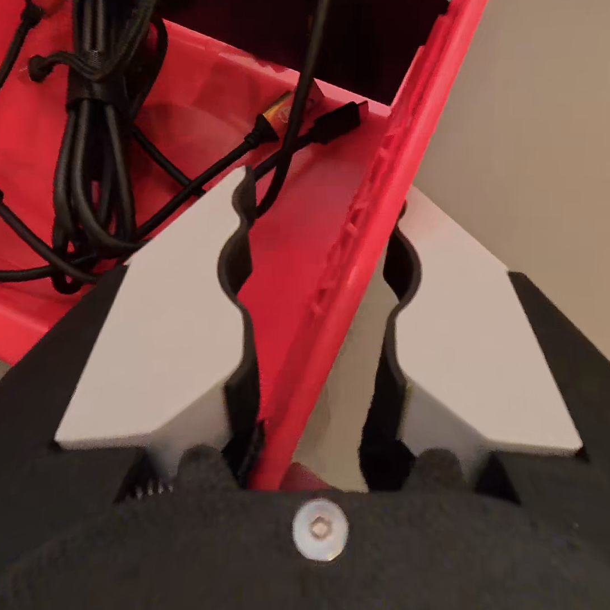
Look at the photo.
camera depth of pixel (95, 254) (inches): 6.5
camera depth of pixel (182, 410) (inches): 2.8
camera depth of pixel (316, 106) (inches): 7.6
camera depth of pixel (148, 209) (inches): 7.6
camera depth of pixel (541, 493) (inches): 2.4
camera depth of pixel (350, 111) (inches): 7.1
